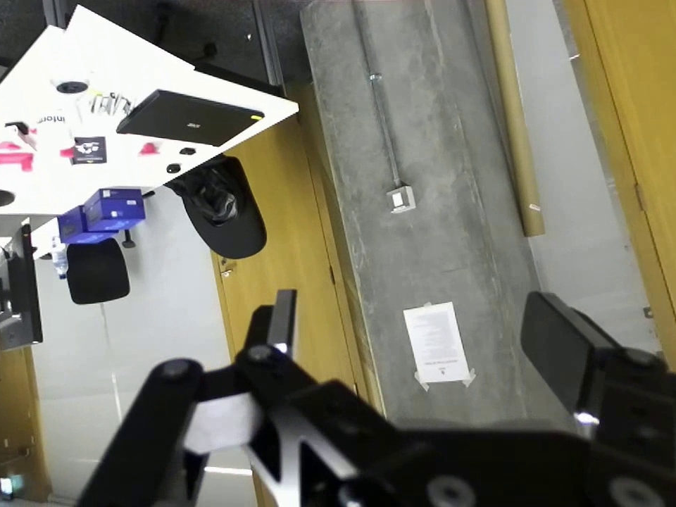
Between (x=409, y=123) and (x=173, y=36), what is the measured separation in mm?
1168

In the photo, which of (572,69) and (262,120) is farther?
(572,69)

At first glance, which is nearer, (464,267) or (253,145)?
(464,267)

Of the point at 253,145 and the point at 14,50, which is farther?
the point at 253,145

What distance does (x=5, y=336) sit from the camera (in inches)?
64.91

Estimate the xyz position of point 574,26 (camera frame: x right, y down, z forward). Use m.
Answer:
(0.960, -0.923, 2.003)

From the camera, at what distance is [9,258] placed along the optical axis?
1544 mm

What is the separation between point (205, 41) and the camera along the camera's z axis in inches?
89.21

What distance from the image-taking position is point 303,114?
2.800 meters

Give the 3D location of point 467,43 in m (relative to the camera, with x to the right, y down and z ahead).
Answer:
(0.557, -0.910, 2.111)

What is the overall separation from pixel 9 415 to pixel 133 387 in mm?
2637

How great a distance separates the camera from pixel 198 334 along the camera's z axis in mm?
3480

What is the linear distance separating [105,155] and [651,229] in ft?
6.474

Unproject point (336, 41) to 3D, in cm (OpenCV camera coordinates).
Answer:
(-0.6, -92.3, 210.1)

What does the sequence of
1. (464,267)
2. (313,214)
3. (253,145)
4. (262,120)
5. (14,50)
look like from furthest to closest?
(253,145), (313,214), (14,50), (464,267), (262,120)

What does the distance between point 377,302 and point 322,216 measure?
86.6cm

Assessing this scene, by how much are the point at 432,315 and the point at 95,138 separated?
52.20 inches

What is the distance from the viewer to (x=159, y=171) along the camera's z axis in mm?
1770

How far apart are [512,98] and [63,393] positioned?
15.858 feet

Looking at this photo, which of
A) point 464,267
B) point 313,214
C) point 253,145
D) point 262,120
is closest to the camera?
point 262,120

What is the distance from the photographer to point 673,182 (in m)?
1.827

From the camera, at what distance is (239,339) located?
10.448 feet

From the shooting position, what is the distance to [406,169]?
76.02 inches
